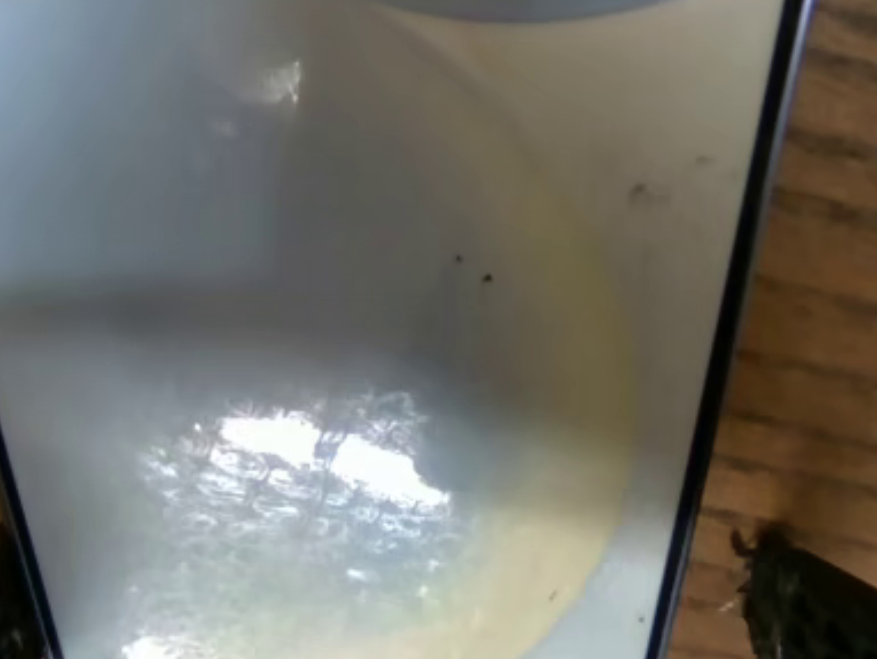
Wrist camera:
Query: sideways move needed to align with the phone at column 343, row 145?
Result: 0.5 cm to the left
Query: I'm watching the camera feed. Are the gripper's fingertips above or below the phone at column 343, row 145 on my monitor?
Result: below
